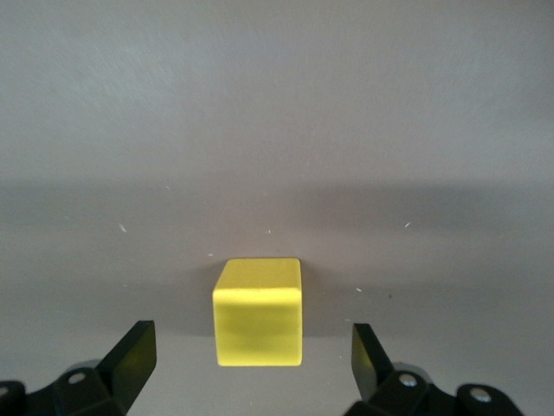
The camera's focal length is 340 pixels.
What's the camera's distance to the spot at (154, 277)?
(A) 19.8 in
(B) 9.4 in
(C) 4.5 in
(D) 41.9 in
B
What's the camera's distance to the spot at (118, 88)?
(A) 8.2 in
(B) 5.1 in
A
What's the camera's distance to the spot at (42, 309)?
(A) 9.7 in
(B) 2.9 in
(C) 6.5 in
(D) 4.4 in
A
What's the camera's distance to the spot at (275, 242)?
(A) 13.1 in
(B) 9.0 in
B
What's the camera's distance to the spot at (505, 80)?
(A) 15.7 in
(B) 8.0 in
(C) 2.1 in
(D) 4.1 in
B
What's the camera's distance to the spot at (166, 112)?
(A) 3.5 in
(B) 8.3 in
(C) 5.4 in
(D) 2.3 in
B
